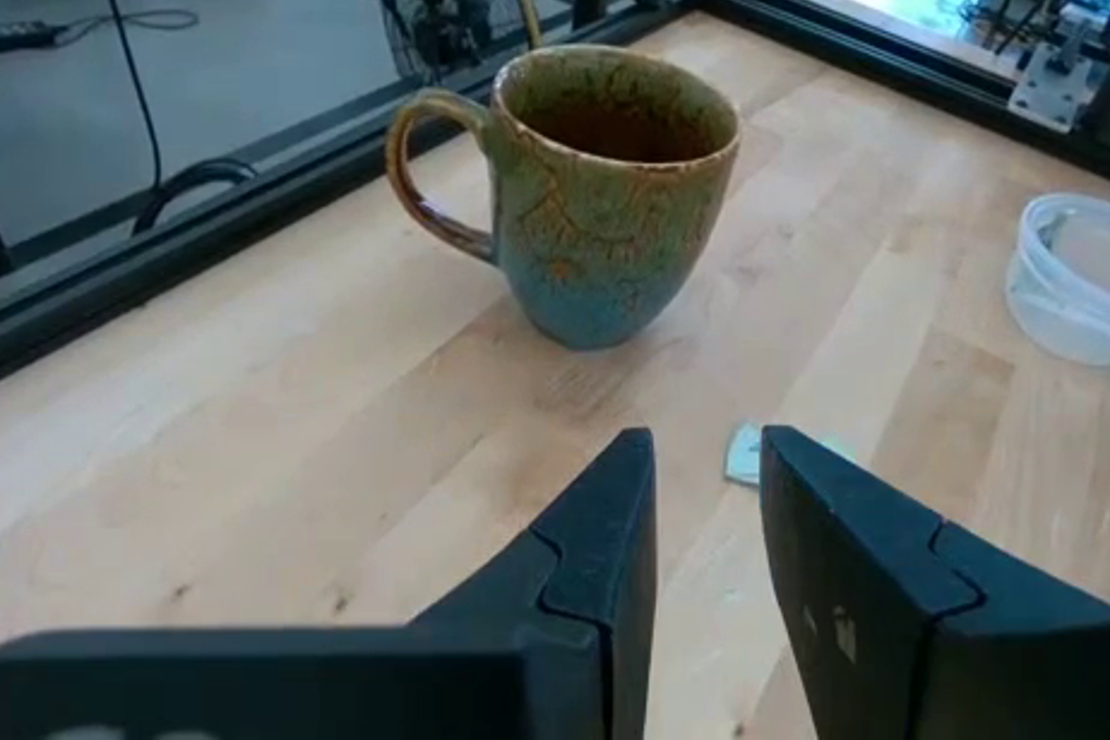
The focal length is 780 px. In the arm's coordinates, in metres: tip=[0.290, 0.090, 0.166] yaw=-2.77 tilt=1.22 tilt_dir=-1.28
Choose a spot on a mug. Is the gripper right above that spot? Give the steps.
Mug: pixel (606, 130)
Going straight down, the gripper lands: below the picture
Gap right in the picture ≈ -0.005 m
Gap up in the picture ≈ 0.268 m
Picture right, in the arm's axes = (cos(yaw), sin(yaw)) = (cos(-2.77), sin(-2.77)) = (-0.932, -0.363)
Picture up, in the arm's axes = (-sin(yaw), cos(yaw)) = (0.363, -0.932)
Move = gap right · picture right + gap up · picture up = -0.005 · (-0.932, -0.363) + 0.268 · (0.363, -0.932) = (0.102, -0.248) m
New position = tip + move = (0.290, 0.090) + (0.102, -0.248) = (0.392, -0.158) m
Length of the move = √(0.102² + (-0.248)²) = 0.268 m
Lined up (within 0.02 m)? 0.268 ≥ 0.02, so no
